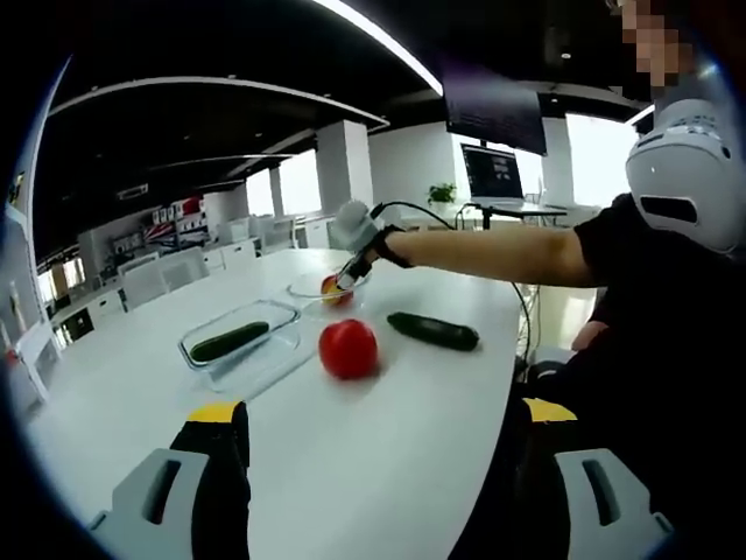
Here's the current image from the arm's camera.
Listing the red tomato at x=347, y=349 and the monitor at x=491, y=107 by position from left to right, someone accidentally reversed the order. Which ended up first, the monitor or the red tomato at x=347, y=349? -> the monitor
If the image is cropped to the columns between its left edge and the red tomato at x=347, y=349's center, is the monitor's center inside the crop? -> no
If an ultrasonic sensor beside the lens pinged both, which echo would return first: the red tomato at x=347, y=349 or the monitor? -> the red tomato
